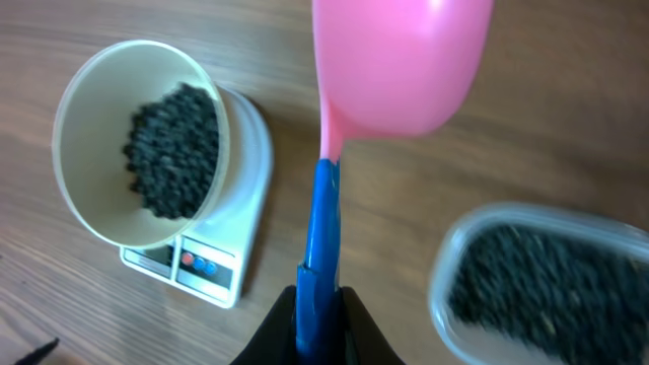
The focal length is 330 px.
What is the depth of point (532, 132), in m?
0.28
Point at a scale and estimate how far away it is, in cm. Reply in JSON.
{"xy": [199, 264], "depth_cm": 34.4}
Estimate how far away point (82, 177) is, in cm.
29.7
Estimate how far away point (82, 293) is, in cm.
41.2
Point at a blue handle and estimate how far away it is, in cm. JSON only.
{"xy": [318, 295], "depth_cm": 7.0}
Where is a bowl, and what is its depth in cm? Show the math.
Position in the image: (138, 70)
Edge pixels: (131, 247), (150, 40)
Size in the image = sqrt((150 - 131)**2 + (247 - 40)**2) = 208 px
Physical size ~ 16.7 cm
Distance from the camera = focal length * physical size / size in the image = 330 * 16.7 / 208 = 26.5 cm
